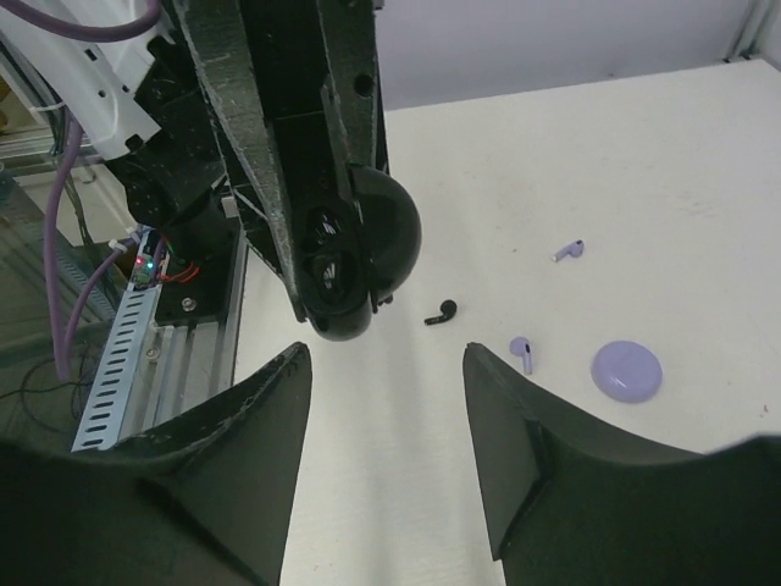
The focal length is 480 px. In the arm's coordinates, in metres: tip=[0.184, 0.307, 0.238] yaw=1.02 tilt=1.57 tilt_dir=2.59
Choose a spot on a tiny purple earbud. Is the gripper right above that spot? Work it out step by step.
Tiny purple earbud: at (574, 249)
Going straight down, the gripper lands at: (420, 532)
Gap right in the picture ~ 0.156 m
Gap up in the picture ~ 0.243 m
Picture right, in the arm's axes = (cos(yaw), sin(yaw)) = (cos(1.02), sin(1.02)) = (0.523, 0.852)
Picture up, in the arm's axes = (-sin(yaw), cos(yaw)) = (-0.852, 0.523)
Move = gap right * picture right + gap up * picture up = 0.156 * (0.523, 0.852) + 0.243 * (-0.852, 0.523) = (-0.125, 0.260) m
Goal = tip + move = (0.184, 0.307) + (-0.125, 0.260) = (0.059, 0.567) m
Length of the move = sqrt((-0.125)**2 + 0.260**2) = 0.288 m
Lined up (within 0.02 m)? 0.288 >= 0.02, so no
